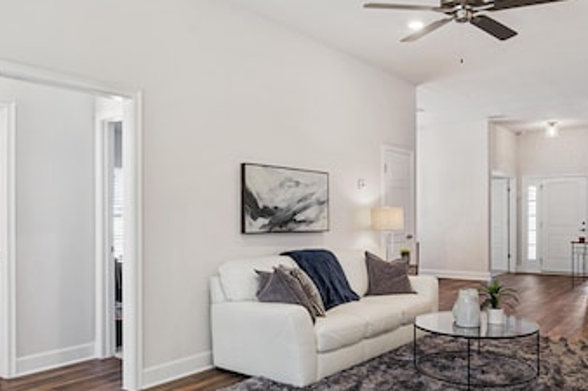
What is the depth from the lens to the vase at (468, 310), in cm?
392.2
